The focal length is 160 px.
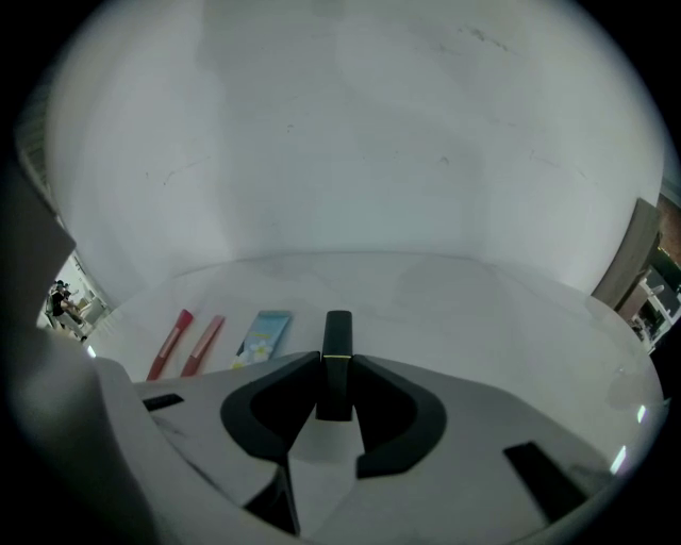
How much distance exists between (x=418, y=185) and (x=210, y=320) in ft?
0.967

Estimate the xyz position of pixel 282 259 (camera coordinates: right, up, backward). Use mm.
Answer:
(-87, 17, -234)

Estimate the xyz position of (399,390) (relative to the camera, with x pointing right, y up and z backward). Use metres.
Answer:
(0.027, -0.055, -0.061)

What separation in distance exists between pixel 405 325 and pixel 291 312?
11.2 cm

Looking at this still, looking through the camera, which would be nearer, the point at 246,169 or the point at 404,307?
the point at 404,307

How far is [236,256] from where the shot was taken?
24.8cm

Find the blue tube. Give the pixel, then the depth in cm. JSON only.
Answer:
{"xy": [263, 336], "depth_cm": 12.7}

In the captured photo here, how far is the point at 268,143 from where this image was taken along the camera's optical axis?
0.509 feet

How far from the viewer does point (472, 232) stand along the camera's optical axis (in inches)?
7.39

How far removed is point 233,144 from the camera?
0.153 metres

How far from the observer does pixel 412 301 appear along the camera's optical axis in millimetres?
154

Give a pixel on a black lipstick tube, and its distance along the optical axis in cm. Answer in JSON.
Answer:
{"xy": [337, 332], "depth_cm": 11.0}

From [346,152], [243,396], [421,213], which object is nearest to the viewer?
[243,396]

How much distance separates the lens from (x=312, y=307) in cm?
16.1

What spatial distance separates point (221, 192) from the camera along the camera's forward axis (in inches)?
7.46

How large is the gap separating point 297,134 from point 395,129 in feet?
0.365

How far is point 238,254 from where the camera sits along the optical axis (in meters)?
0.246

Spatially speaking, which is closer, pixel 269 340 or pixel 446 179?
pixel 269 340

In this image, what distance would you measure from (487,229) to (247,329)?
1.090 ft
